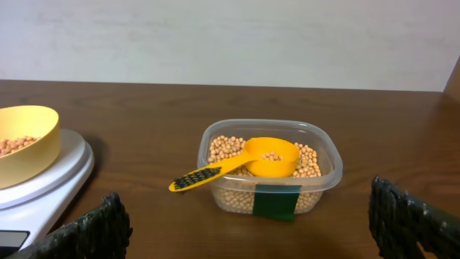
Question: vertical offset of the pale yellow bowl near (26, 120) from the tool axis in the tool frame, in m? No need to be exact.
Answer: It's 0.06 m down in the gripper's frame.

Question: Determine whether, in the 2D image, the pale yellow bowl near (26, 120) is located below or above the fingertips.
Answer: In the 2D image, the pale yellow bowl near (26, 120) is above the fingertips.

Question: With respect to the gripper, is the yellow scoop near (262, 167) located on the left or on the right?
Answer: Right, no doubt.

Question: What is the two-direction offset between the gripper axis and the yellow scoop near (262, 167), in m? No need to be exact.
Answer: Move 0.02 m right and 0.08 m down.

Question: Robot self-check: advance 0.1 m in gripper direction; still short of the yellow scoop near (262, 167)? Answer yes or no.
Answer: Yes.

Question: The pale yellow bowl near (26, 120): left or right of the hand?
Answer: It's left for the pale yellow bowl near (26, 120).

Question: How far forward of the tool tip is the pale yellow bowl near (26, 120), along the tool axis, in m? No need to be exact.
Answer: 0.22 m.

